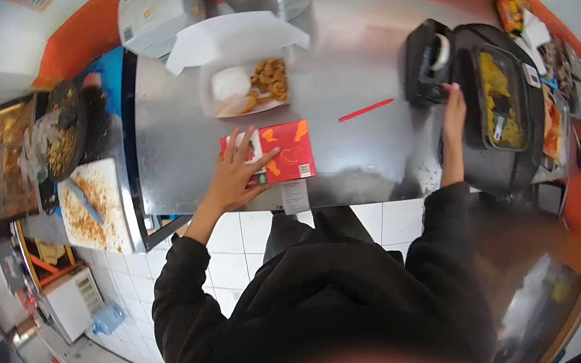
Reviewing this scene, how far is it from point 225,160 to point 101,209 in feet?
1.668

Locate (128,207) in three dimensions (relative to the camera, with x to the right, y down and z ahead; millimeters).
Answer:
(-480, 78, 548)

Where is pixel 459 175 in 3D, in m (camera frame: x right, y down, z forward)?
(0.314, -0.010, 0.339)

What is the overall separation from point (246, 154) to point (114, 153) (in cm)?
44.9

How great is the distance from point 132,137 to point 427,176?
79.7 cm

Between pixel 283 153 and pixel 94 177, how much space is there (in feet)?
2.034

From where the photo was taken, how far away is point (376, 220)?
4.430 feet

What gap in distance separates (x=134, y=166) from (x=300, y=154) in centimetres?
46.6

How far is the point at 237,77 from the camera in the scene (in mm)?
435

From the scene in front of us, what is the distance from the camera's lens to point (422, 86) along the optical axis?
404 mm

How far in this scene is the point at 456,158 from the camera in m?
0.336

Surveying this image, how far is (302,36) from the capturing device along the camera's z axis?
1.132 ft

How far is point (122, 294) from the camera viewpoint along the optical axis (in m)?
1.673

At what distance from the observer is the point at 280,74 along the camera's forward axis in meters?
0.447

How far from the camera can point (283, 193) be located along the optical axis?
510 mm

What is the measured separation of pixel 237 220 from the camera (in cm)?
141.3

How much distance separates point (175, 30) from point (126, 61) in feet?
0.964

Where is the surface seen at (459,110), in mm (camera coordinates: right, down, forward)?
(321, -136, 331)
